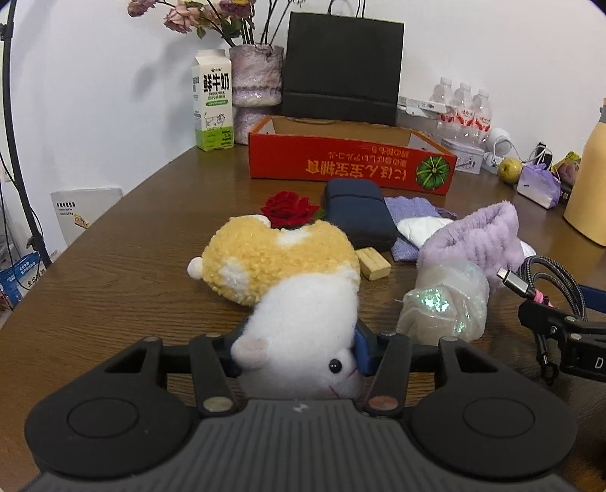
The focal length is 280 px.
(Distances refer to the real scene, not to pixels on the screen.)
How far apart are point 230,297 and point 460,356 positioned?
0.130 metres

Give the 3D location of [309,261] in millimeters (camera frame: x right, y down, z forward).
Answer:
(4, 5, 150)

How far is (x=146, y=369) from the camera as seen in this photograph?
0.234 feet

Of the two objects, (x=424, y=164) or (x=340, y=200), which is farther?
(x=424, y=164)

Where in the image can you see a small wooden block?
[373,263]

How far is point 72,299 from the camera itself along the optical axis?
18.9cm

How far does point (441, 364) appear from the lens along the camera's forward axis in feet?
0.263

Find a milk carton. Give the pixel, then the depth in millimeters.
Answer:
(212,110), 537 millimeters

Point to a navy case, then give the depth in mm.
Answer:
(358, 212), 283 mm

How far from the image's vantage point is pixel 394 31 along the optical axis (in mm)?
448

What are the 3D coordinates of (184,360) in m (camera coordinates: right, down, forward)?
(-0.043, 0.040, 0.092)

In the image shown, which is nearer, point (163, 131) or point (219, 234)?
point (219, 234)

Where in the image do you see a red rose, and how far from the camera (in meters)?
[290,208], 0.279 meters

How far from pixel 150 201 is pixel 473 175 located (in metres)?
0.686

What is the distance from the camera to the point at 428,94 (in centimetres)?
62.3

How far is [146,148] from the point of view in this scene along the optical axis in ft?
2.437

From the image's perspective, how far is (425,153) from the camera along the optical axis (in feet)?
1.272

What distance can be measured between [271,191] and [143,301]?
244mm

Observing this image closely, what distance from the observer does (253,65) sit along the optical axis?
50.9cm

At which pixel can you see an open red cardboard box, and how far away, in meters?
(349, 167), 0.410 meters

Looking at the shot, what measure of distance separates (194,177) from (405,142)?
0.467 metres

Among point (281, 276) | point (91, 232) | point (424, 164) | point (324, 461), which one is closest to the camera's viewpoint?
point (324, 461)
